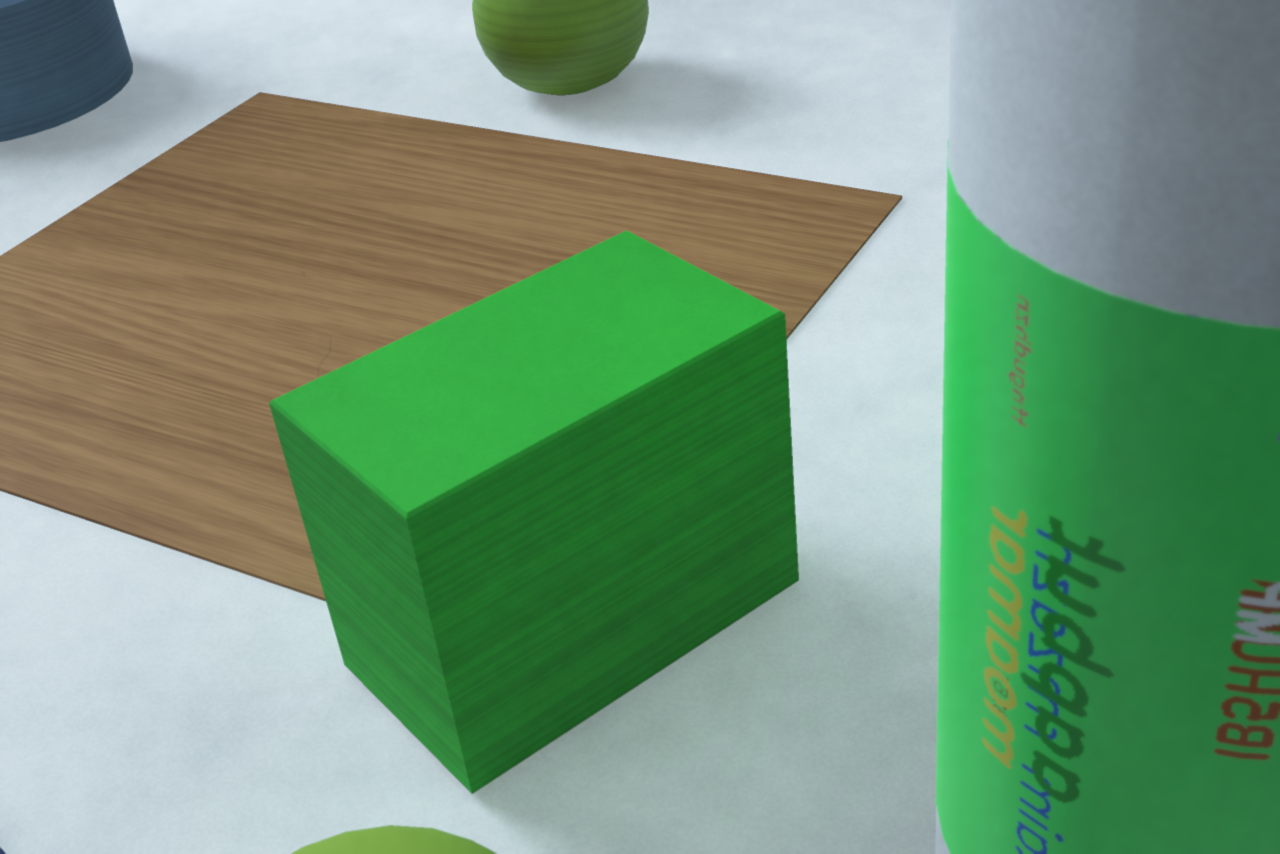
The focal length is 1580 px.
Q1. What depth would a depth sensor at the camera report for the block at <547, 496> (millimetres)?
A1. around 286mm

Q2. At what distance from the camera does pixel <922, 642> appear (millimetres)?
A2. around 331mm

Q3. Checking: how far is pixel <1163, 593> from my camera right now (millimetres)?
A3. around 173mm

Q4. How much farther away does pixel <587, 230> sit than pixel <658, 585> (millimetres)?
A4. around 170mm

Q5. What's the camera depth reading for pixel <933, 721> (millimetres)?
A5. around 313mm

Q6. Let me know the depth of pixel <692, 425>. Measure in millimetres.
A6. around 304mm

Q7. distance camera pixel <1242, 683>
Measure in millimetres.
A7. around 176mm

